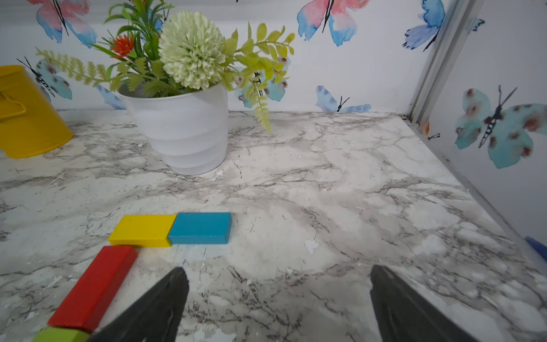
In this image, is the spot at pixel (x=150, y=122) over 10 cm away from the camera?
Yes.
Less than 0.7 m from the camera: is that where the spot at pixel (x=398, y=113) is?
Yes.
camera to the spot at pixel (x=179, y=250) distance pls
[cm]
Depth: 20.0 cm.
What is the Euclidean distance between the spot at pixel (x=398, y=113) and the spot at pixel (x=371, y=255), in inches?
It's about 15.8 in.
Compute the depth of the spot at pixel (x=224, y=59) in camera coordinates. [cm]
The camera is 19.0 cm from the spot at pixel (x=224, y=59).
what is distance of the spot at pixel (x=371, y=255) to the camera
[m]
The depth is 0.195 m.
